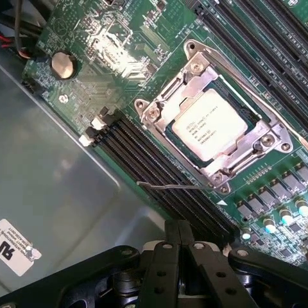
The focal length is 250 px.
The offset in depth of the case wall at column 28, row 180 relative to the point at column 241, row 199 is -3.2cm.
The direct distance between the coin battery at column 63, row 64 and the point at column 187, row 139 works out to 11.4cm.
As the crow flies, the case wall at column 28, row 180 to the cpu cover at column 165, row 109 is 10.6cm.
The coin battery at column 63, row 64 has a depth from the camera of 19.8cm.
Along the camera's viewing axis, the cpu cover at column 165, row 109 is 18.3cm out.
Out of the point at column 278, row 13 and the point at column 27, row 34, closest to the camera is the point at column 278, row 13.
